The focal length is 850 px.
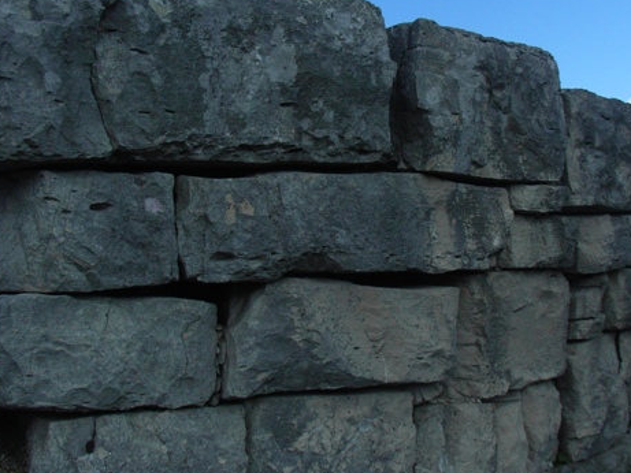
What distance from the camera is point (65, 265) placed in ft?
14.6

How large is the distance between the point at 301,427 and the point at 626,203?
3.91 meters

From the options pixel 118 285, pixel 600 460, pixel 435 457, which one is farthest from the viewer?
pixel 600 460

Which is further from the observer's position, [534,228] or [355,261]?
[534,228]

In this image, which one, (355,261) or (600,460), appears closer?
(355,261)

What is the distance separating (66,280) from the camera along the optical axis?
14.6 feet

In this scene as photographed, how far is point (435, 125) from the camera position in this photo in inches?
217

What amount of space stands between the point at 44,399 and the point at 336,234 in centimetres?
185

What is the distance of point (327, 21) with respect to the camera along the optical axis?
506cm

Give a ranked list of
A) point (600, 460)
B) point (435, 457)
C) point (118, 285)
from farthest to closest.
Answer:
1. point (600, 460)
2. point (435, 457)
3. point (118, 285)

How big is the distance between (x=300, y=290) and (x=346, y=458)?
1089 mm

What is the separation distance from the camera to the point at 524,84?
6154 mm

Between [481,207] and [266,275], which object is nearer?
[266,275]

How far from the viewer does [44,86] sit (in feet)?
14.3

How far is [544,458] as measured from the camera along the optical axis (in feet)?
21.7

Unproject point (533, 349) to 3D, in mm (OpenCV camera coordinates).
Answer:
(1631, 845, 6323)

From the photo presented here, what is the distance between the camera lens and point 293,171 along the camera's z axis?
16.5 ft

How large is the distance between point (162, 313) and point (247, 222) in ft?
2.28

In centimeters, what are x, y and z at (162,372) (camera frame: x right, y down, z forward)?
(-84, 75, 470)

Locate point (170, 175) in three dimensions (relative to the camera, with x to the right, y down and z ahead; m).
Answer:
(-0.81, -0.34, 4.73)

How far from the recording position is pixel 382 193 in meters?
5.27

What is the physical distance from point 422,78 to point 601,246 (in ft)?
8.45

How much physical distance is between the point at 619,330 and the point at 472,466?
8.48ft
